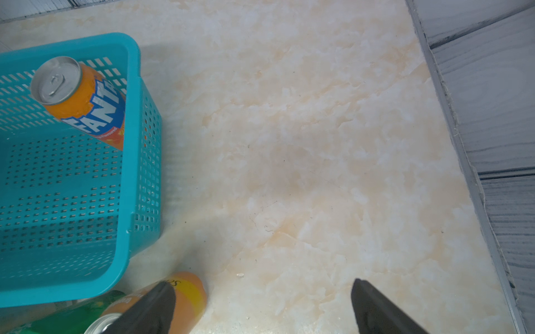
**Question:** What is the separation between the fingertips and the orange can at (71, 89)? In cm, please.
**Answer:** Right now, the orange can at (71, 89) is 25.3 cm from the gripper tips.

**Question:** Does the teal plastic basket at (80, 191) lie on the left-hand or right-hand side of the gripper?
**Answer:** With respect to the fingers, the teal plastic basket is located on the left.

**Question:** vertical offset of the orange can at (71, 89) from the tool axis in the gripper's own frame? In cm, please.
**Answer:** The up/down offset of the orange can at (71, 89) from the tool axis, in the end effector's frame, is 7.7 cm up.

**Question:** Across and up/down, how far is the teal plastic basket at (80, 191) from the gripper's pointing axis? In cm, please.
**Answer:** In the gripper frame, pointing the fingers straight at the teal plastic basket at (80, 191) calls for a shift of 28.7 cm to the left and 6.1 cm down.

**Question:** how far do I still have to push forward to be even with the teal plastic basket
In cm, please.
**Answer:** Ignoring sideways offset, the teal plastic basket is ahead of the fingertips along the gripper's axis by 18.5 cm.

